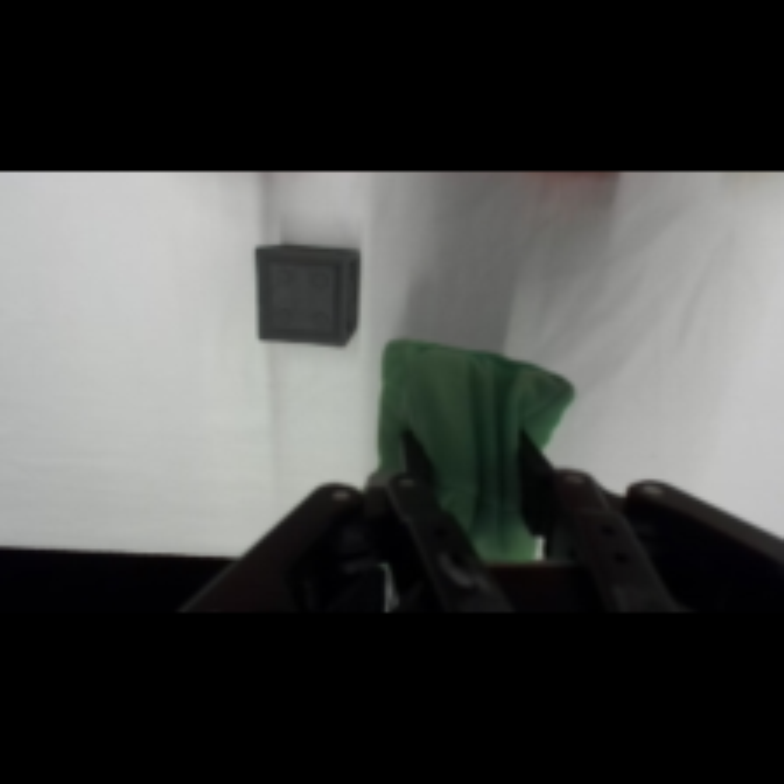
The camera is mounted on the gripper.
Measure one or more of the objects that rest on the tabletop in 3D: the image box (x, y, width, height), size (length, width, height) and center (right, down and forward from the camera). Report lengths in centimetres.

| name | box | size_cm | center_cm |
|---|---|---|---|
| dark gray cube | [256, 245, 104, 101] | [6.0, 5.6, 4.9] | [-5.1, -6.6, 28.0] |

